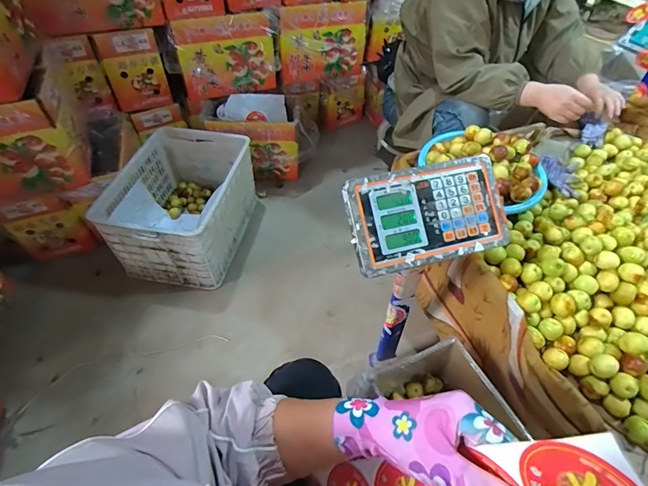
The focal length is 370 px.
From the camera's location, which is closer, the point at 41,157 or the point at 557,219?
the point at 557,219

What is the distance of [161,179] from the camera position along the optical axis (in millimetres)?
1350

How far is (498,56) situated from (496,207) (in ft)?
2.353

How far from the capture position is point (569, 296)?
2.201ft

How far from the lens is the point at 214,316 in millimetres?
1150

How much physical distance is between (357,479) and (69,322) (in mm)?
1139

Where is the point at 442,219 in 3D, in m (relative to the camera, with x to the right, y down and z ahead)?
(0.184, -0.037, 0.571)

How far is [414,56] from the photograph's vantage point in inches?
46.65

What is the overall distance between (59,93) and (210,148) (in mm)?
456

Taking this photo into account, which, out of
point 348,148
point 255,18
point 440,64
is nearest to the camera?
point 440,64

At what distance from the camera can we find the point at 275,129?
4.454 ft

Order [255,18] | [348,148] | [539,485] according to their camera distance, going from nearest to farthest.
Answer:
[539,485], [255,18], [348,148]

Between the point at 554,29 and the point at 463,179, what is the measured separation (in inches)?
34.93

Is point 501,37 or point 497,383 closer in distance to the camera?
point 497,383

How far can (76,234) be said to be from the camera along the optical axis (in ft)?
4.296

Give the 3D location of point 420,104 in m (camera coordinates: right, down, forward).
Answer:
(0.305, -0.437, 1.163)

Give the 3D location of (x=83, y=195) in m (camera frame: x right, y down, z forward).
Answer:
(-0.786, -0.156, 1.208)

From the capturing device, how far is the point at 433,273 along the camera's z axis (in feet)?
2.781

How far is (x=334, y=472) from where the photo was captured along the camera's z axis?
0.403m

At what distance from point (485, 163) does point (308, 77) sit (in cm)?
108.7

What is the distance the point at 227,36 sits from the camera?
4.199 ft

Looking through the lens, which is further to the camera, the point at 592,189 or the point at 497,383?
the point at 592,189

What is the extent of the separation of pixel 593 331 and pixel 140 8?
4.701 feet
